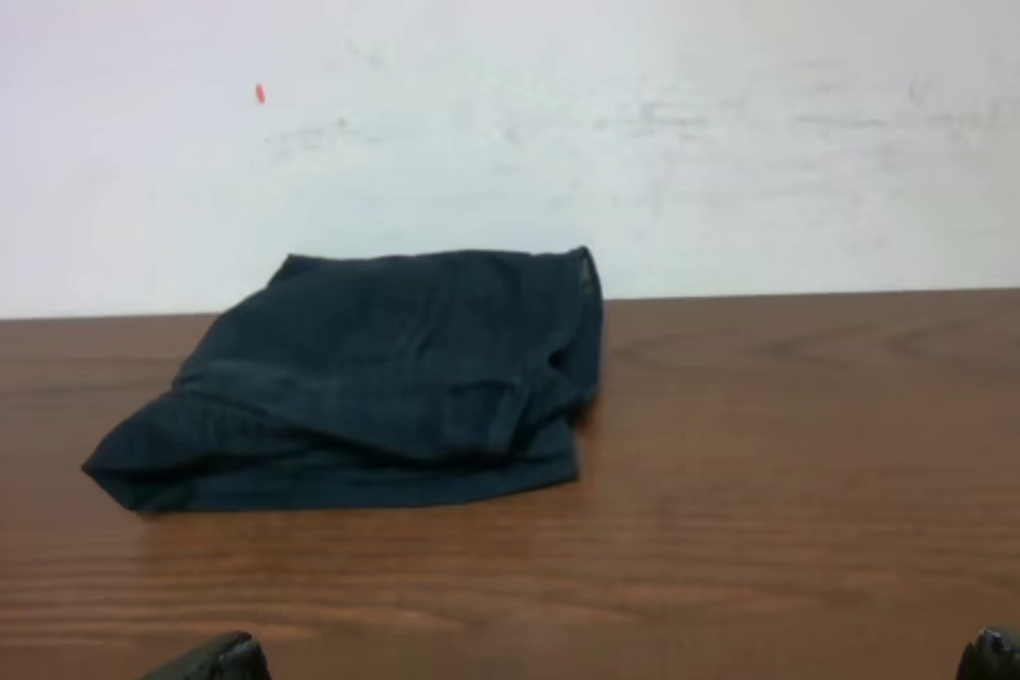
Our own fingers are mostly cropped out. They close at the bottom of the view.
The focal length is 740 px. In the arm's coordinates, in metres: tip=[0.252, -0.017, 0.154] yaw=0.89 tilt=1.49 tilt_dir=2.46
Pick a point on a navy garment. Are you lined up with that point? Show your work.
Navy garment: pixel (381, 388)
Going straight down, the gripper lands: below the picture
Gap right in the picture ≈ -0.121 m
Gap up in the picture ≈ 0.269 m
Picture right, in the arm's axes = (cos(yaw), sin(yaw)) = (cos(0.89), sin(0.89)) = (0.629, 0.777)
Picture up, in the arm's axes = (-sin(yaw), cos(yaw)) = (-0.777, 0.629)
Move = gap right · picture right + gap up · picture up = -0.121 · (0.629, 0.777) + 0.269 · (-0.777, 0.629) = (-0.285, 0.075) m
New position = tip + move = (0.252, -0.017) + (-0.285, 0.075) = (-0.033, 0.058) m
Distance to move = √((-0.285)² + 0.075²) = 0.295 m
Lined up (within 0.02 m)? 0.295 ≥ 0.02, so no
